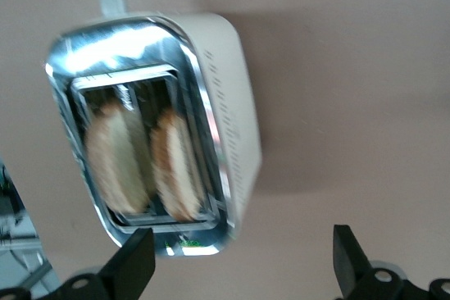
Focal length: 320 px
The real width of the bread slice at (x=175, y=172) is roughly 38 mm.
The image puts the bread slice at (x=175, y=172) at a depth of 282 mm.
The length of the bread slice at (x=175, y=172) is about 108 mm.
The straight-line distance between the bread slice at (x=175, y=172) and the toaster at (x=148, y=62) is 98 mm.
